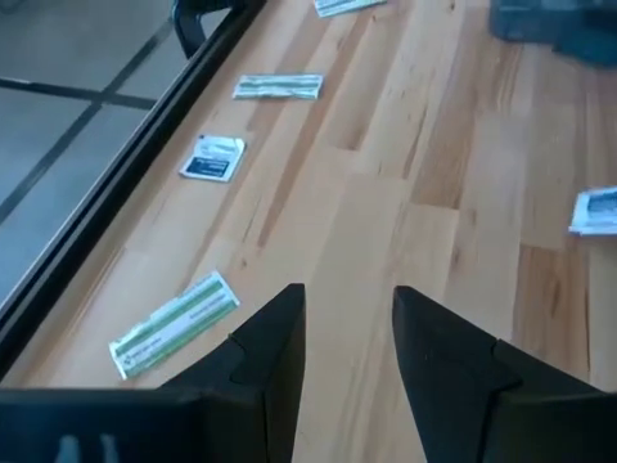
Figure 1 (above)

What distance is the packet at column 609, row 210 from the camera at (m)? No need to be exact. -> Roughly 0.28 meters.
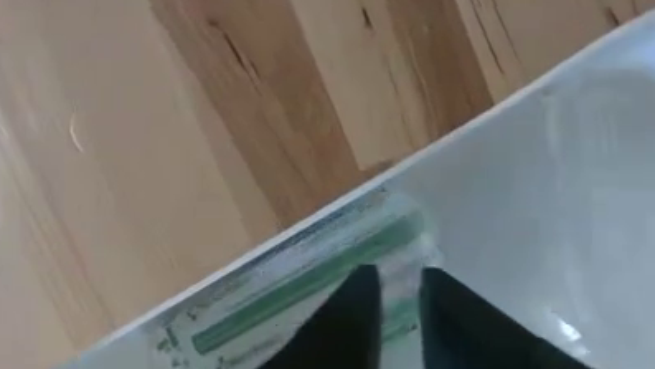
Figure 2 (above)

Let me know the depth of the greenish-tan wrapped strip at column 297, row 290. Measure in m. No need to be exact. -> Roughly 0.18 meters.
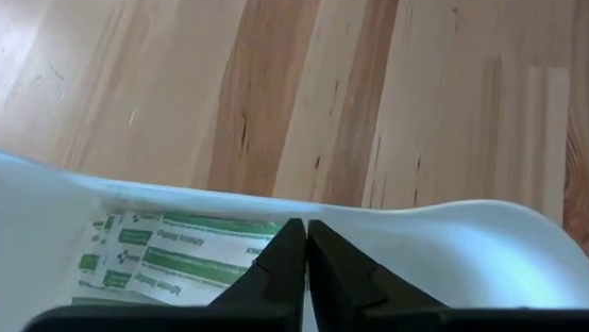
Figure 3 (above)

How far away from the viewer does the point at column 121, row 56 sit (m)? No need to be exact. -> Roughly 0.21 meters.
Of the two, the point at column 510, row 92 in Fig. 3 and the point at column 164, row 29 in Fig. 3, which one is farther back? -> The point at column 164, row 29 in Fig. 3.
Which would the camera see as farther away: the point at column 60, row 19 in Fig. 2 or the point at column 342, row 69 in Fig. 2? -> The point at column 60, row 19 in Fig. 2.
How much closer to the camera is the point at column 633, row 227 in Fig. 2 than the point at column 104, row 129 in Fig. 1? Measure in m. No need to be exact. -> 1.82 meters.
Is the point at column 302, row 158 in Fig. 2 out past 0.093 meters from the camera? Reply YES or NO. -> YES.
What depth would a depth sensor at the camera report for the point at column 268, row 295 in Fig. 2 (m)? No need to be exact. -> Roughly 0.18 meters.
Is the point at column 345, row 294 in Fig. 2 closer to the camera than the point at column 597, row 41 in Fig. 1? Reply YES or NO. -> YES.
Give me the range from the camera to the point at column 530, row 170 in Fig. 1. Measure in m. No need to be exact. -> Roughly 0.33 meters.
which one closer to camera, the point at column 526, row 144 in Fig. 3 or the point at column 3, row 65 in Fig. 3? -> The point at column 526, row 144 in Fig. 3.
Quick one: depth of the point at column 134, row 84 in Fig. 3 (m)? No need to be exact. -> Roughly 0.20 meters.
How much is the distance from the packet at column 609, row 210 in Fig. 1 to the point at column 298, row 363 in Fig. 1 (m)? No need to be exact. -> Roughly 0.29 meters.
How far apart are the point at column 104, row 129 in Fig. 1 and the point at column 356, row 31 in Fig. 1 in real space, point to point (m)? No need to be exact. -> Roughly 1.81 meters.
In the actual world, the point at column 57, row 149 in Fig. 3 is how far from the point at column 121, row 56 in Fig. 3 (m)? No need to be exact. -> Roughly 0.07 meters.
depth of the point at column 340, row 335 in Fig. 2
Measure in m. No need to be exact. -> Roughly 0.07 meters.
